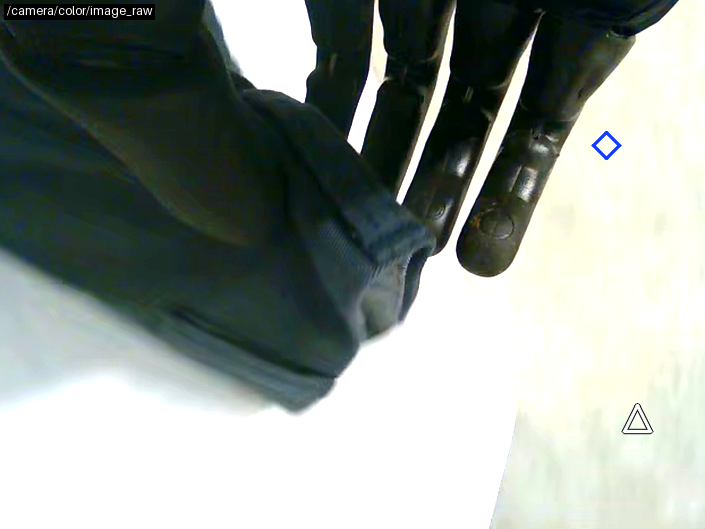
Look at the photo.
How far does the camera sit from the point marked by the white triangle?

60.0 centimeters

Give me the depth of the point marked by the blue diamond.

53.2 centimeters

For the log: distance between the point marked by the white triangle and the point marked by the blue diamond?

36.5 centimeters

